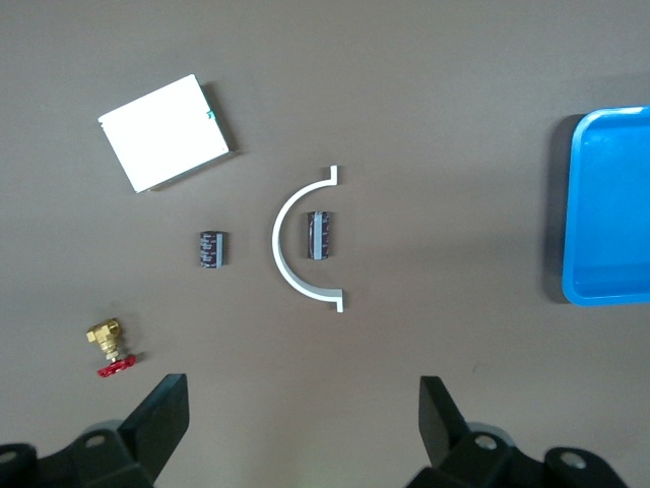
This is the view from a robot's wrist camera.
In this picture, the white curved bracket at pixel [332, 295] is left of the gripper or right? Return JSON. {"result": "right"}
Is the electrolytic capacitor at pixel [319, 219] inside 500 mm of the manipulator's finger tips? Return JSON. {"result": true}
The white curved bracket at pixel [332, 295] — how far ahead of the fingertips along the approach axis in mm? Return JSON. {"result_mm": 384}
